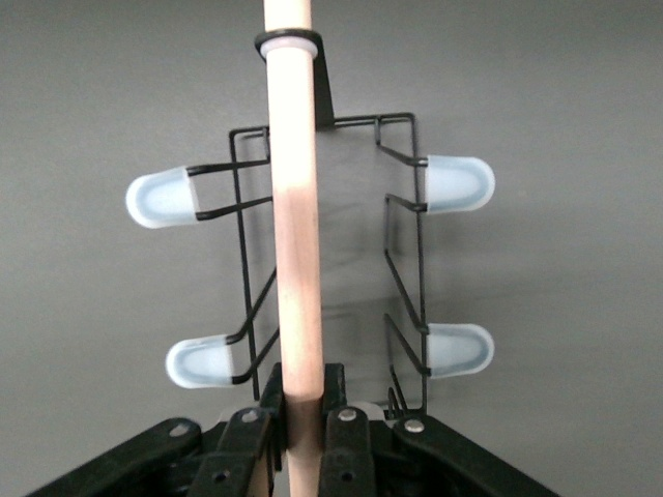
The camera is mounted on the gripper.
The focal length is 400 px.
Tell me how far into the scene the pale-capped pegs seen at (459,183) sits, measured from the camera. -> about 13.2 centimeters
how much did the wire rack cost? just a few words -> can't tell from the photo
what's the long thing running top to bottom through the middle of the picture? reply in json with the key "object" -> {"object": "pale wooden rod"}
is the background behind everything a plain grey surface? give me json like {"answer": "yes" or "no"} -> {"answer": "yes"}
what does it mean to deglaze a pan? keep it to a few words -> loosening browned bits with liquid
